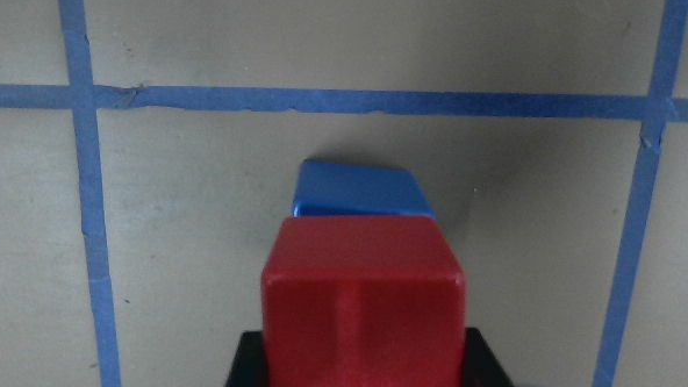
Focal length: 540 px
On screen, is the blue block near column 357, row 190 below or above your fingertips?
In the photo, the blue block near column 357, row 190 is above the fingertips.
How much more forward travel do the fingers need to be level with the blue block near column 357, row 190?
Close to 2 in.
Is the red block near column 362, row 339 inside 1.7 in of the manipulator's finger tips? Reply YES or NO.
YES
